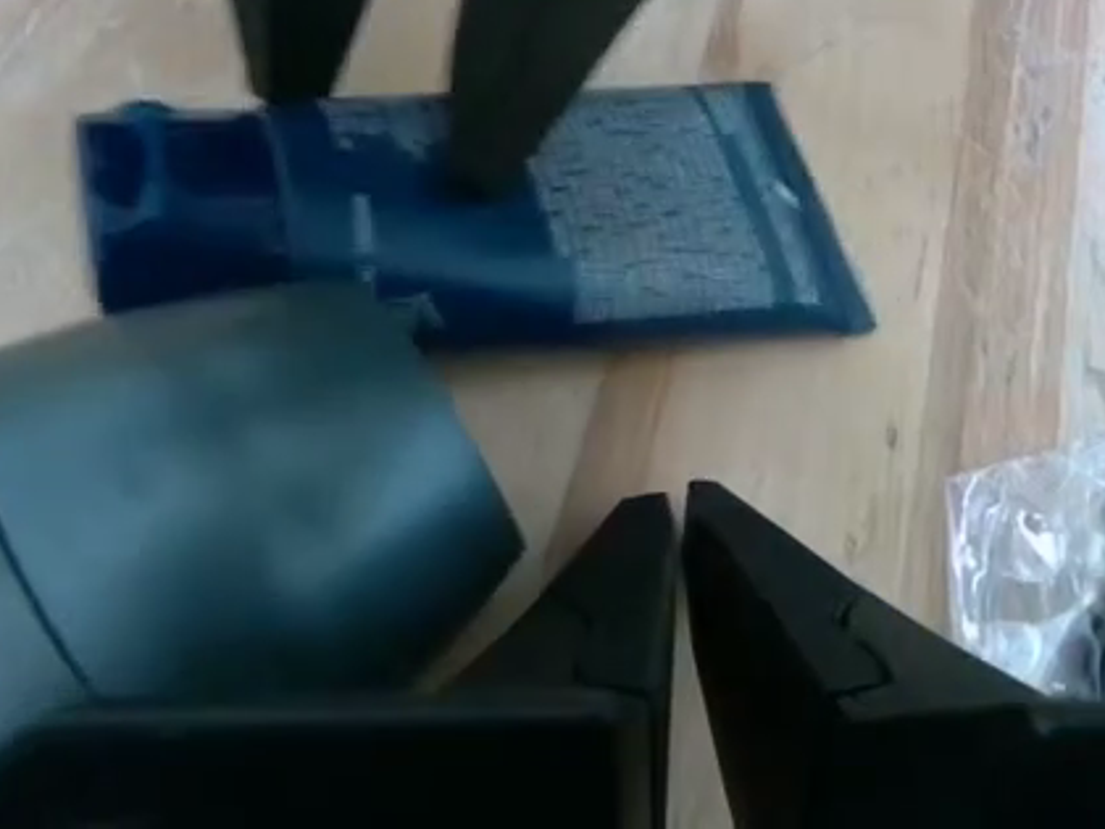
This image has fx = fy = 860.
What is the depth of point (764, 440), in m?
0.119
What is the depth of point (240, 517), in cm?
6.7
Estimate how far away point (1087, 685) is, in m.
0.111
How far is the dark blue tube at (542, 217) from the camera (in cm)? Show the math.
Actual size: about 9.8 cm
Opposite edges: (90, 232), (824, 209)
Size in the image = sqrt((824 - 90)^2 + (232 - 209)^2) = 734 px
Depth = focal length * actual size / size in the image = 860 * 9.8 / 734 = 11.5 cm
